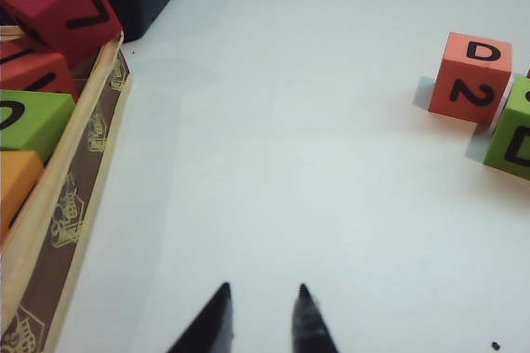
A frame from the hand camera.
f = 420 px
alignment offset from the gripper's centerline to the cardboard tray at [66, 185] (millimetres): 115 left, 51 down
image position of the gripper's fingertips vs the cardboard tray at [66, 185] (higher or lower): lower
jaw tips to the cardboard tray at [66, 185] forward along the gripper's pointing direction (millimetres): 112
